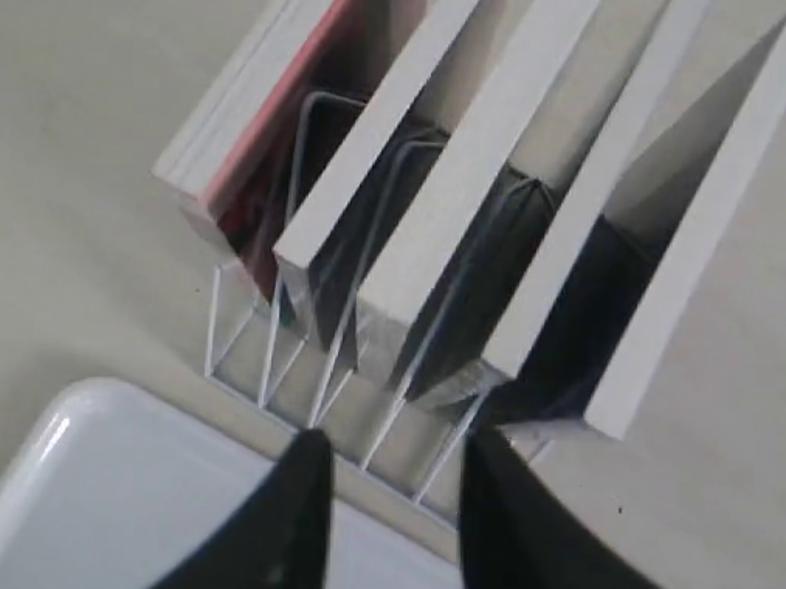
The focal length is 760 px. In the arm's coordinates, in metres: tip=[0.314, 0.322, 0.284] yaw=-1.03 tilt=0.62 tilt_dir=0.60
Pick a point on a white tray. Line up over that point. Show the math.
White tray: at (118, 484)
Where the gripper would land: (414, 487)
Gap right in the image ≈ -0.152 m
Gap up in the image ≈ 0.000 m
Image right, in the arm's axes = (cos(yaw), sin(yaw)) = (cos(-1.03), sin(-1.03)) = (0.515, -0.857)
Image up, in the arm's axes = (-sin(yaw), cos(yaw)) = (0.857, 0.515)
Move = gap right × image right + gap up × image up = -0.152 × (0.515, -0.857) + 0.000 × (0.857, 0.515) = (-0.078, 0.130) m
Target = tip + move = (0.314, 0.322) + (-0.078, 0.130) = (0.236, 0.452) m
Distance to move = √((-0.078)² + 0.130²) = 0.152 m
Lined up already (within 0.02 m)? 0.152 ≥ 0.02, so no
